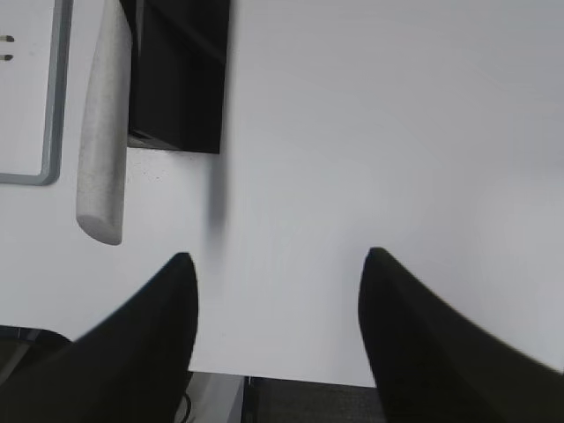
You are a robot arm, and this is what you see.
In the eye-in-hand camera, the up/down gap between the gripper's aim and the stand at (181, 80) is 0.6 inches up.
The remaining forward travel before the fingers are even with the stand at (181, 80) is 9.4 inches.
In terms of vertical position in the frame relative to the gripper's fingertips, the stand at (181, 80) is further up.
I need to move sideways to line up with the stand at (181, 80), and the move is 2.8 inches left.
